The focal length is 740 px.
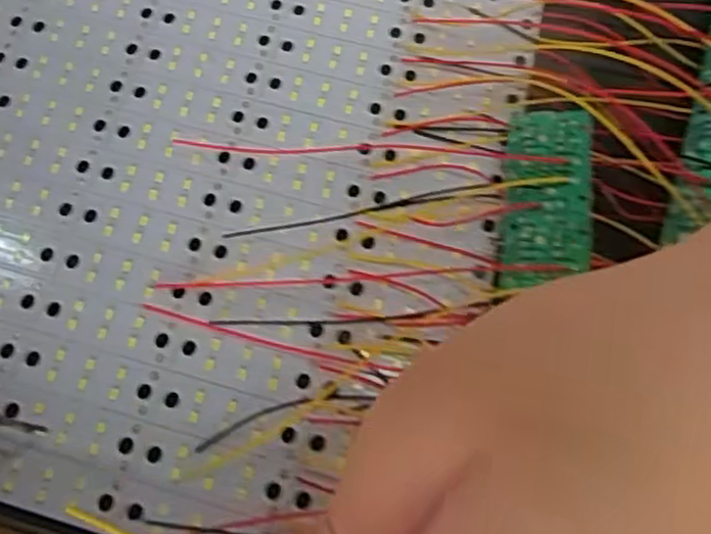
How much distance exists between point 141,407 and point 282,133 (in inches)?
3.95

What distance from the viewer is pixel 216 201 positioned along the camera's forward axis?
0.810ft

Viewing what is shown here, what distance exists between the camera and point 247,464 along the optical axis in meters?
0.229

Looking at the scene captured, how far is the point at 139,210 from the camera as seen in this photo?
0.244 meters

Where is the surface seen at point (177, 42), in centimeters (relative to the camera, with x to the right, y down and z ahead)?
(-6.6, -8.3, 26.0)

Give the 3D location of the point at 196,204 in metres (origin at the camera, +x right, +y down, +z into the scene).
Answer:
(-0.054, -0.022, 0.246)

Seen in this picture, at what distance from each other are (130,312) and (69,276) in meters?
0.024

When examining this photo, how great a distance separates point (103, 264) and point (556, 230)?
14.4cm

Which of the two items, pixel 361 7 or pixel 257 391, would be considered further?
pixel 361 7

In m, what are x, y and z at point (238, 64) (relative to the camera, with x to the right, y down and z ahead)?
(-0.043, -0.074, 0.260)

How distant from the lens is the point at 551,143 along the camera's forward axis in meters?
0.244

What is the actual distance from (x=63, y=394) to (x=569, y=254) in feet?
0.523

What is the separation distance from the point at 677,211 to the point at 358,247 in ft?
0.321

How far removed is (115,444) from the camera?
8.94 inches

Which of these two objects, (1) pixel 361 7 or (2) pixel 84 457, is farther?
(1) pixel 361 7

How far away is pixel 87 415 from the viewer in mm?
228

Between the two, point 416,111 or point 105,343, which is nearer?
point 105,343

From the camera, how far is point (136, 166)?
24.8cm

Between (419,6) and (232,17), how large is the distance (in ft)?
0.231

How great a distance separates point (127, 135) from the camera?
0.822 feet

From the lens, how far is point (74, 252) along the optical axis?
24.0 centimetres
